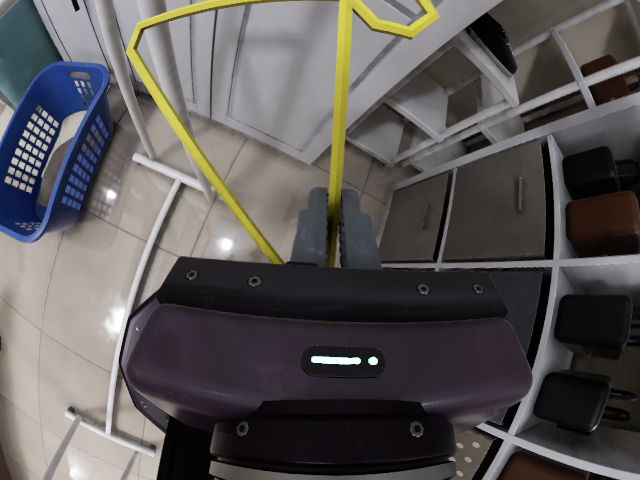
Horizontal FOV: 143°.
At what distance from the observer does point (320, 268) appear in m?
0.08

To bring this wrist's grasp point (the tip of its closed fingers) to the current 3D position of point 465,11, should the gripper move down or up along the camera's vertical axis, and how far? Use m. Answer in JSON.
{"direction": "up", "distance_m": 0.315}

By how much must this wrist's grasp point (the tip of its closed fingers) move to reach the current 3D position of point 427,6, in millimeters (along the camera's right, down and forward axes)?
(52, -107, -70)

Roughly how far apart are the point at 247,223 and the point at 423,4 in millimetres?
170

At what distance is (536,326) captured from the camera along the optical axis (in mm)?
587

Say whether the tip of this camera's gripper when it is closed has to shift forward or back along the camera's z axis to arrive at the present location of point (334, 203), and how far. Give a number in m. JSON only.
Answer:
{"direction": "back", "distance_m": 0.019}

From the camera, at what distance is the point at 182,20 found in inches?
14.51

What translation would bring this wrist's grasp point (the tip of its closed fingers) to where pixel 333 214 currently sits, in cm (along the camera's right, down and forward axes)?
(-0.1, 1.0, -1.7)

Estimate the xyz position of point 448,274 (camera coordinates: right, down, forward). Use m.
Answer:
(0.043, 0.012, 0.078)

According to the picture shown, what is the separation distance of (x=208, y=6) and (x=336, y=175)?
0.13 metres

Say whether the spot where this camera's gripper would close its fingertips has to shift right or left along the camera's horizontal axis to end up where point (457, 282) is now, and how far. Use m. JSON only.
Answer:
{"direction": "right", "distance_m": 0.037}

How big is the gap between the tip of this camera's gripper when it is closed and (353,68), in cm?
42.5

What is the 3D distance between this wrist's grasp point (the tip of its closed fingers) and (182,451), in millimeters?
479

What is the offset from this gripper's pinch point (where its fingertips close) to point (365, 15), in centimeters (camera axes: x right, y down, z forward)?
(1.6, -9.6, -6.3)

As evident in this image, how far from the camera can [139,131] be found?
509mm

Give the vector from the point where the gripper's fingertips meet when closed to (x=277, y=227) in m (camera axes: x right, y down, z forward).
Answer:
(-0.161, -0.021, 0.748)

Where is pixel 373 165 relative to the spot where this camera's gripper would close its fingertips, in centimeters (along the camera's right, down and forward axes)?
(23.0, -30.7, 92.9)

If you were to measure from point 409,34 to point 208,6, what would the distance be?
117 millimetres

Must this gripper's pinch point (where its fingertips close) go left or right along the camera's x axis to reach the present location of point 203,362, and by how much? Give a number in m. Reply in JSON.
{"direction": "left", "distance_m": 0.035}

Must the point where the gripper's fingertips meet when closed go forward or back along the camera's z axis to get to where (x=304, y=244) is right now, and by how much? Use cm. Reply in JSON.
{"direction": "back", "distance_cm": 5.4}
